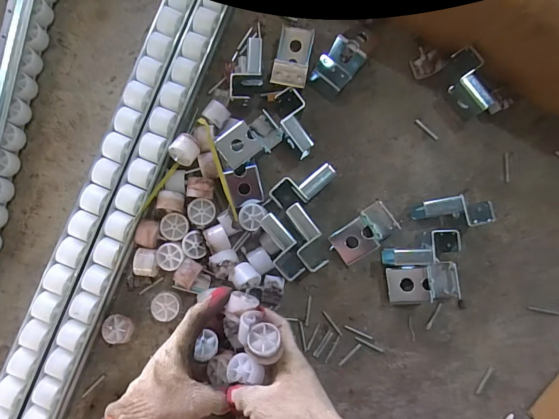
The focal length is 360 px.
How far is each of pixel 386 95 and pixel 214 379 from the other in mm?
424

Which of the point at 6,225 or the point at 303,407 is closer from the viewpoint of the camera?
the point at 303,407

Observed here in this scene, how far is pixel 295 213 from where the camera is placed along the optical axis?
44.1 cm

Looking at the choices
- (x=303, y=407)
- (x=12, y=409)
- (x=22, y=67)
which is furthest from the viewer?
(x=22, y=67)

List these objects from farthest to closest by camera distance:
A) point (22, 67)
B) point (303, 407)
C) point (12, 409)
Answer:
point (22, 67), point (12, 409), point (303, 407)

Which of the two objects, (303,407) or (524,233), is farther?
(524,233)

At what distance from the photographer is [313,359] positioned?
0.463 m

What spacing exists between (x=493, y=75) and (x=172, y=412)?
1.870 feet

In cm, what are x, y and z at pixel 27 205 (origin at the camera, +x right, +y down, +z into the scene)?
(-34.4, -0.6, 46.9)

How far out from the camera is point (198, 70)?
459 millimetres

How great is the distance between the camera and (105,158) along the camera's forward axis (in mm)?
439

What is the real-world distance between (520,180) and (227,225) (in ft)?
1.261

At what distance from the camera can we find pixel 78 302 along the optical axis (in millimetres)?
423

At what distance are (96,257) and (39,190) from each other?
0.458ft

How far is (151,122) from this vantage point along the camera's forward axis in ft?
1.473

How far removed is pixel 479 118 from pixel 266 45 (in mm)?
305

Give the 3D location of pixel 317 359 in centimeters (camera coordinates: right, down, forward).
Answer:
(4.7, 19.0, 46.4)

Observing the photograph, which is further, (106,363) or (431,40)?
(431,40)

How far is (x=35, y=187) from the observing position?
0.471m

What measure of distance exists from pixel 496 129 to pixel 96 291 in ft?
1.833

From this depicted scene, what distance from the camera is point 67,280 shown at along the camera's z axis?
1.391 feet

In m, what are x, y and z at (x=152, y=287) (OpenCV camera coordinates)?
(-0.167, 0.102, 0.462)

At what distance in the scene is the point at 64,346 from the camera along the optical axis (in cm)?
41.6
